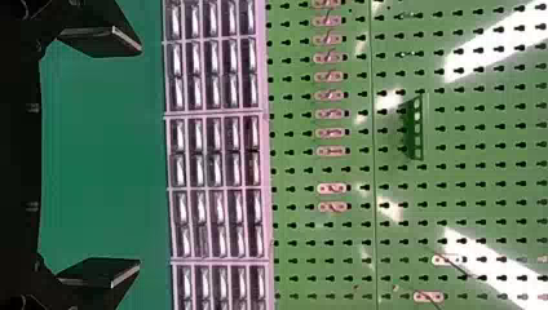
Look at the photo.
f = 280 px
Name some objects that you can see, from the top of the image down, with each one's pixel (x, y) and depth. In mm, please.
shiny metal part: [195, 47], 622 mm
shiny metal part: [177, 85], 623 mm
shiny metal part: [198, 97], 623 mm
shiny metal part: [177, 125], 627 mm
shiny metal part: [215, 164], 616 mm
shiny metal part: [199, 169], 623 mm
green perforated board: [409, 171], 736 mm
shiny metal part: [179, 173], 625 mm
shiny metal part: [256, 195], 613 mm
shiny metal part: [217, 195], 623 mm
shiny metal part: [200, 198], 625 mm
shiny metal part: [238, 198], 620 mm
shiny metal part: [181, 199], 628 mm
shiny metal part: [259, 229], 615 mm
shiny metal part: [241, 246], 622 mm

